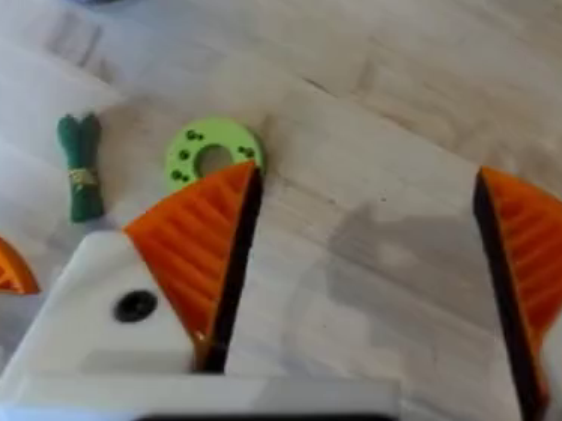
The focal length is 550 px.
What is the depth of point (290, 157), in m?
0.527
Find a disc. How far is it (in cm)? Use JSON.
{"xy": [212, 151], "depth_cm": 52.2}
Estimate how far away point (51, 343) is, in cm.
14.1
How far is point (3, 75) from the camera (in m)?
0.533
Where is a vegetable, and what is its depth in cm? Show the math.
Pixel: (81, 161)
Edge pixels: (79, 118), (82, 222)
Apparent span = sqrt((82 - 79)**2 + (222 - 118)**2) = 104 px
Physical span ~ 9.7 cm
Depth = focal length * physical span / apparent span = 550 * 9.7 / 104 = 51.3 cm
